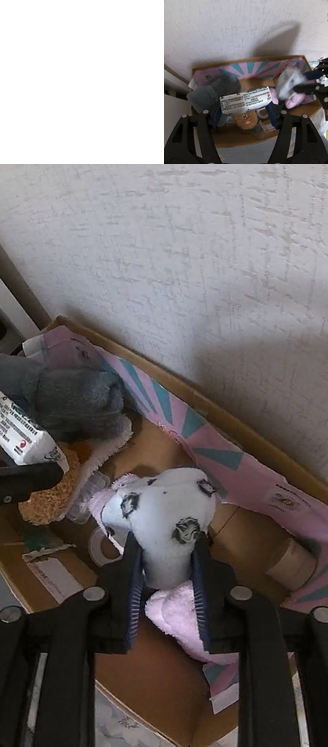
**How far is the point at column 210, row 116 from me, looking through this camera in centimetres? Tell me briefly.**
Roughly 7.4 cm.

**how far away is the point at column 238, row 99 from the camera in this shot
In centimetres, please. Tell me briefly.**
8.9 cm, roughly.

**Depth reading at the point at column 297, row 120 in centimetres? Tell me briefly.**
Around 6.3 cm.

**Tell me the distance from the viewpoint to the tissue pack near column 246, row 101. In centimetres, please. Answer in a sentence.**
The camera is 8.8 cm from the tissue pack near column 246, row 101.

